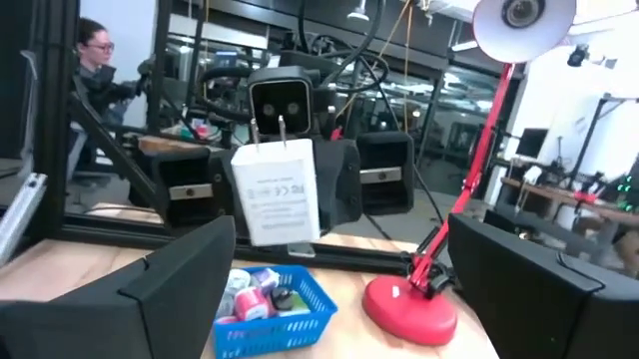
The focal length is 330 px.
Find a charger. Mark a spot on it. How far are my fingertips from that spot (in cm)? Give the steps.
Where the fingertips would meet: at (348, 232), depth ~ 10.9 cm
Charger: at (274, 165), depth ~ 14.5 cm
Forward = object depth - fingertip depth = 14.5 - 10.9 = 3.6 cm
Right of the fingertips ~ -3.0 cm
Down from the fingertips ~ -2.4 cm
Straight-line distance = sqrt(forward**2 + right**2 + down**2) = sqrt(3.6**2 + (-3.0)**2 + (-2.4)**2) = 5.3 cm
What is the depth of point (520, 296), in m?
0.075
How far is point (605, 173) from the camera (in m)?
3.329
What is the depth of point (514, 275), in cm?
7.6
